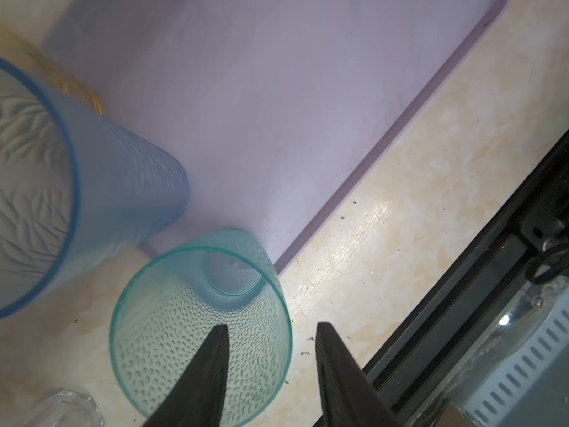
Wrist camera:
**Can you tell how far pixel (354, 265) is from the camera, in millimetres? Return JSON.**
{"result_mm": 229}

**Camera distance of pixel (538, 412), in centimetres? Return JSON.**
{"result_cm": 25.3}

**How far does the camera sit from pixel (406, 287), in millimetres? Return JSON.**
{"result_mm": 236}

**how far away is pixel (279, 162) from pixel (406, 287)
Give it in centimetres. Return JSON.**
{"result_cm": 16.2}

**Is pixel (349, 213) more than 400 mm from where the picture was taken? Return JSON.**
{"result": false}

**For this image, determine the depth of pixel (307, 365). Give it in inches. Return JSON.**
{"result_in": 9.2}

